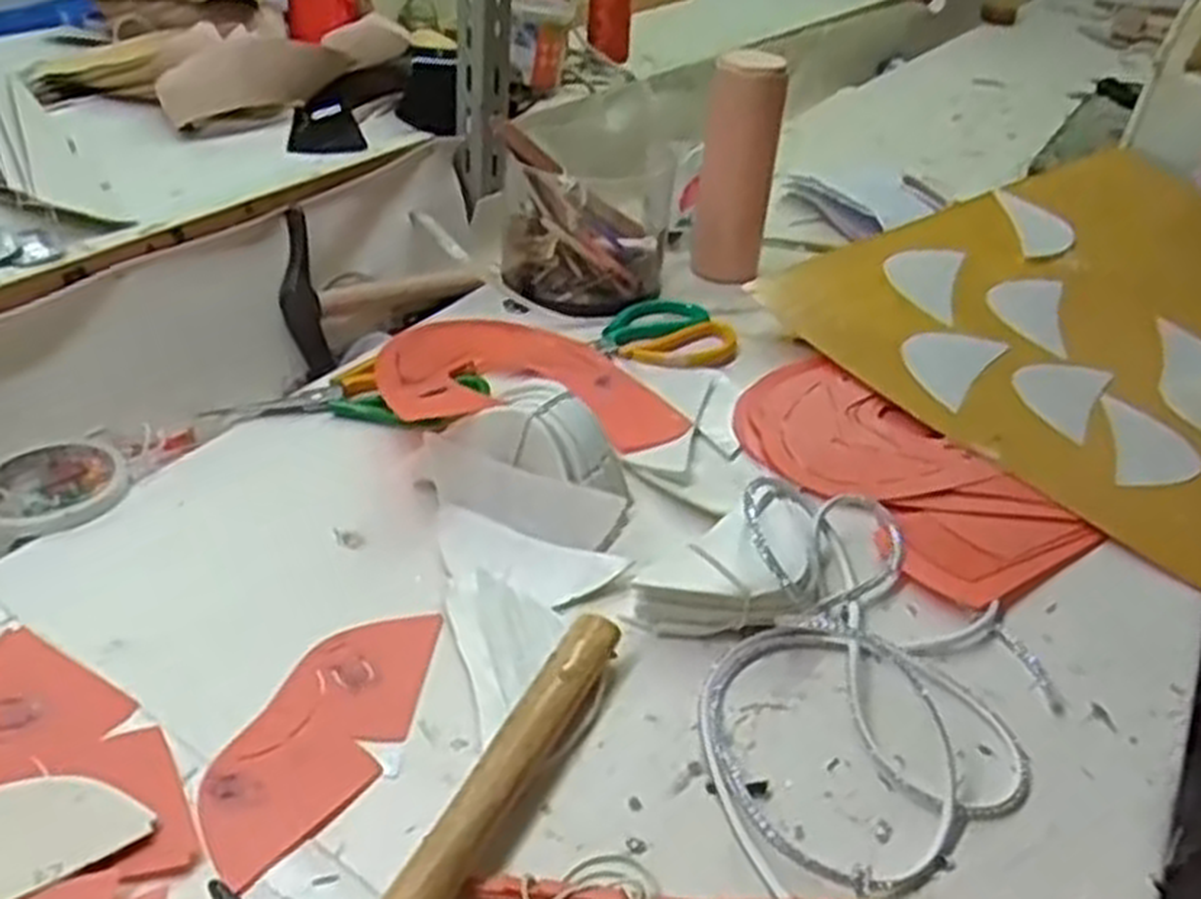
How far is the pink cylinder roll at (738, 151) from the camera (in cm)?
92.5
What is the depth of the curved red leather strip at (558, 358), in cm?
77.7
